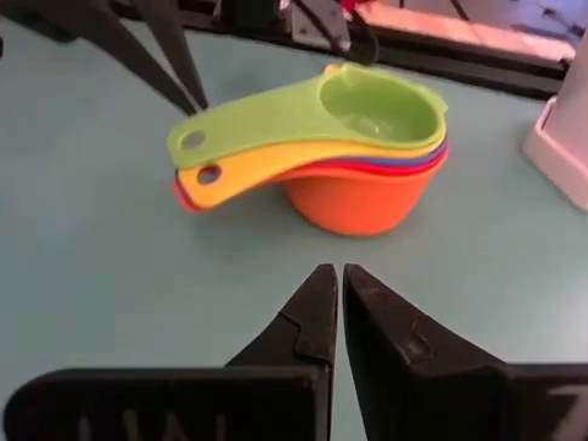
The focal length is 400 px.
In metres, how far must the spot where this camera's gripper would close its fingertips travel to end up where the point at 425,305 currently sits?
0.107

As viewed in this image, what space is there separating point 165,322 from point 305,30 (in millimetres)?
262

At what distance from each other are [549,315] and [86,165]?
264 millimetres

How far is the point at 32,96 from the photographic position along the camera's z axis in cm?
25.5

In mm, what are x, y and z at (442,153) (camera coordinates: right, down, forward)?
(72, -32, 189)

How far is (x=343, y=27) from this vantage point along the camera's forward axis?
1.125 ft

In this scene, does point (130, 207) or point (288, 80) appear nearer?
point (130, 207)

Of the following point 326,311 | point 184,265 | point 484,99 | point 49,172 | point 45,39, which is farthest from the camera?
point 484,99

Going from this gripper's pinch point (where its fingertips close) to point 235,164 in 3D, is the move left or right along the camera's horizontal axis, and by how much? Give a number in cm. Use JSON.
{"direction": "left", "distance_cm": 3.8}

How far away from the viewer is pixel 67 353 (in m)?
0.159

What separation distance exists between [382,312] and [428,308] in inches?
5.30

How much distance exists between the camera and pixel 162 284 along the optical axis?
18.4cm

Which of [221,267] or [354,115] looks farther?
[354,115]

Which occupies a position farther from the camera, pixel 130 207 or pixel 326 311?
pixel 130 207

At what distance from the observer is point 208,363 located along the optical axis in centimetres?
16.5

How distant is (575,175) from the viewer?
0.868 ft

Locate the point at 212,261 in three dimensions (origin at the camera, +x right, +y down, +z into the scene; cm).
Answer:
(-3.9, 2.0, 19.7)

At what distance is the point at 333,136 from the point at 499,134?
21.0cm

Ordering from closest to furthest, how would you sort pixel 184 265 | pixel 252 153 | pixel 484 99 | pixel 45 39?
pixel 252 153 < pixel 184 265 < pixel 45 39 < pixel 484 99

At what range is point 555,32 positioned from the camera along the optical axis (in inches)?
115.23

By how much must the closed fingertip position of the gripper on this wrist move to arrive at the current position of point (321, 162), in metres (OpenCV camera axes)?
(-0.003, -0.044, 0.062)

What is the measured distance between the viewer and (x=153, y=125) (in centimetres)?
25.5

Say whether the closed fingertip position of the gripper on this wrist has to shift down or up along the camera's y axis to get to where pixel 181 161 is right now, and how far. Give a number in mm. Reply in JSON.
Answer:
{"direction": "up", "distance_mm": 43}

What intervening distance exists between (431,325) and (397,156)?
11.6cm

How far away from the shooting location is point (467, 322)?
196 mm

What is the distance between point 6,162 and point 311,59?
23.1 centimetres

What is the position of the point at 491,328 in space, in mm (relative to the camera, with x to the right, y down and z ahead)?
(100, 55, 196)
